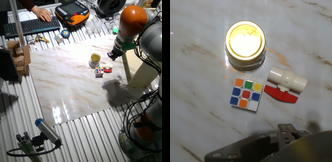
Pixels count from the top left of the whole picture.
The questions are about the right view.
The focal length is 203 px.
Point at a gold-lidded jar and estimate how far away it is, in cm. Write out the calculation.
Location: (245, 40)
Endpoints: (225, 45), (265, 45)
Size in the image = 265 - 225 = 40 px
True size ≈ 7.0 cm
Distance from the camera = focal length · true size / size in the image = 203 · 7.0 / 40 = 35.5 cm
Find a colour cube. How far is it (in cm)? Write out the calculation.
Location: (245, 94)
Endpoints: (232, 91), (260, 98)
Size in the image = √((260 - 232)² + (98 - 91)²) = 29 px
True size ≈ 5.4 cm
Distance from the camera = focal length · true size / size in the image = 203 · 5.4 / 29 = 37.8 cm
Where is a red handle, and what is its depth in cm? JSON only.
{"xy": [281, 94], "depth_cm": 42.6}
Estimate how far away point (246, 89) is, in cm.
38.6
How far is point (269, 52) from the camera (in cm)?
44.5
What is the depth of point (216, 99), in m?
0.441
